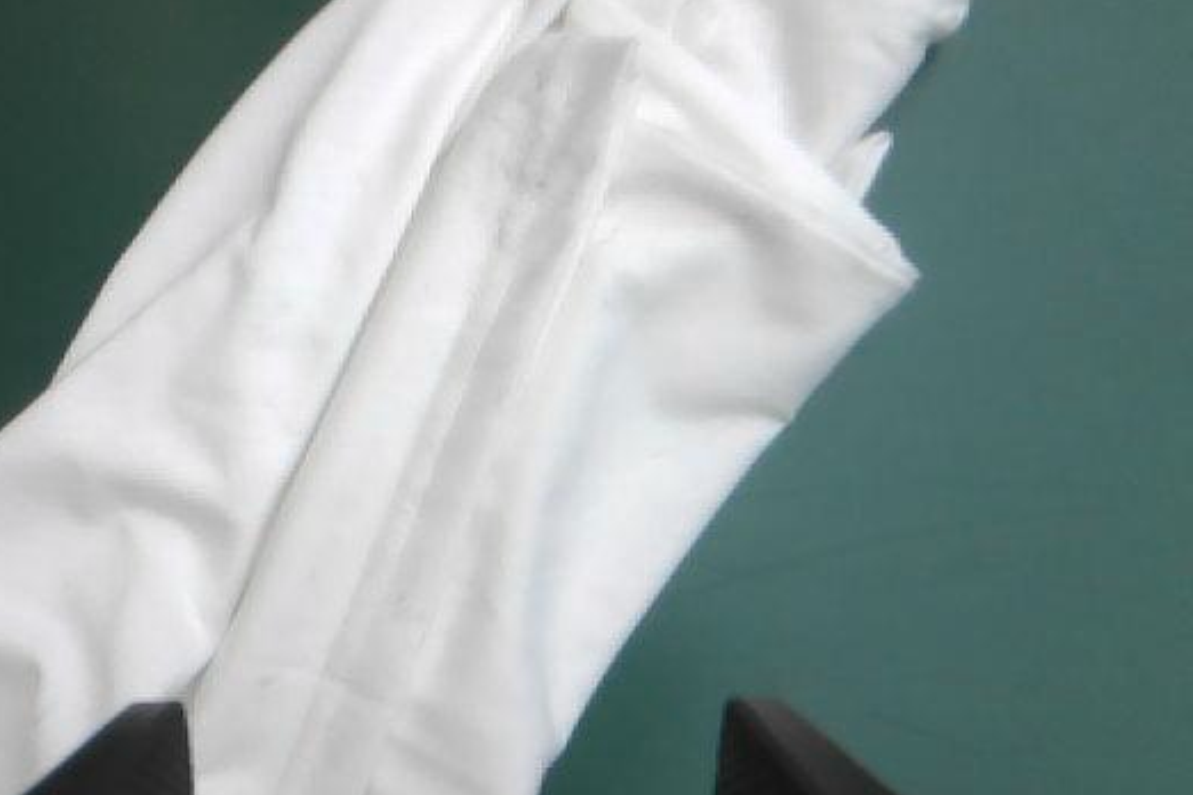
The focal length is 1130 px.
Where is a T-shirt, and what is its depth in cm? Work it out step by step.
Position in the image: (394, 448)
Edge pixels: (66, 356), (588, 693)
Size in the image = √((588 − 66)² + (693 − 356)²) = 621 px
Physical size ≈ 16.8 cm
Depth = focal length × physical size ÷ size in the image = 1130 × 16.8 ÷ 621 = 30.6 cm
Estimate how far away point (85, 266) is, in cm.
31.9
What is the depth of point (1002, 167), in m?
0.299
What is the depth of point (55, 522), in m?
0.298
